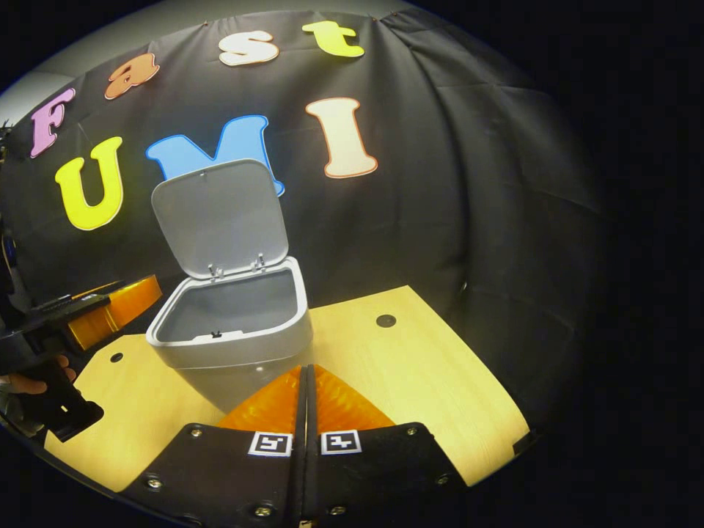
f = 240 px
What distance is there between the spot at pixel column 121, row 216 and the tabletop at column 416, row 366, in centimeters?
Answer:
approximately 89.3 cm
What distance is there between the spot at pixel column 347, row 137 and the spot at pixel column 246, row 379, in centimeters?
Answer:
approximately 67.4 cm
What distance is there between the spot at pixel column 452, row 145 and the spot at pixel column 426, row 222, in centimeters?
Answer:
approximately 32.6 cm
